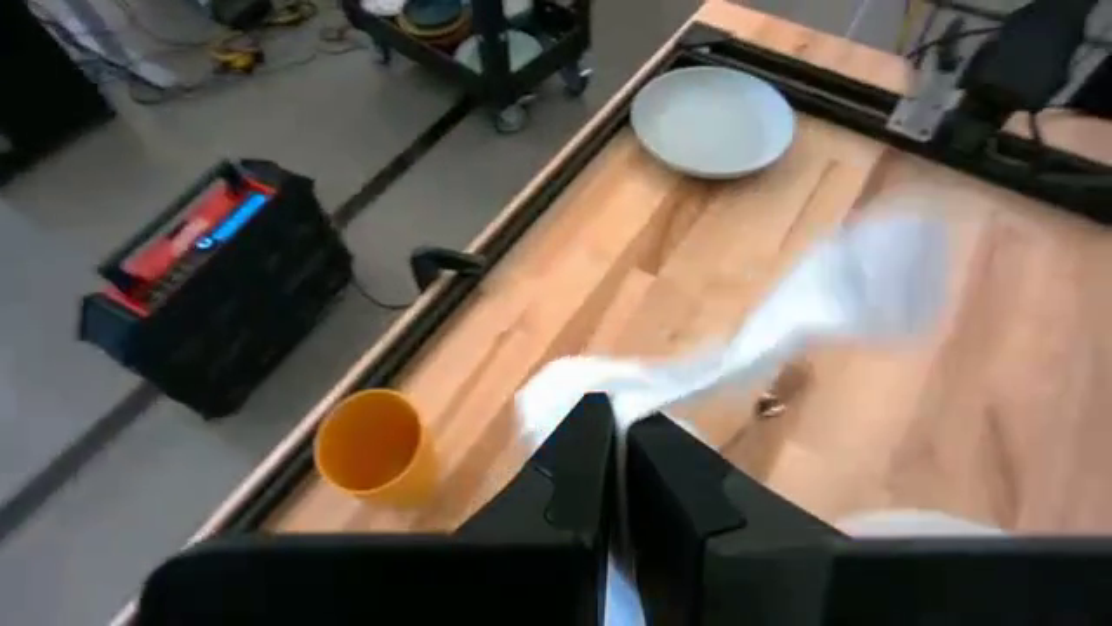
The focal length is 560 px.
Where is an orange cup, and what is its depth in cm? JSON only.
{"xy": [372, 451], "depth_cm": 45.7}
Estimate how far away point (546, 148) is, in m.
1.83
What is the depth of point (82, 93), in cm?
192.3
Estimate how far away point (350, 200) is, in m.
1.76
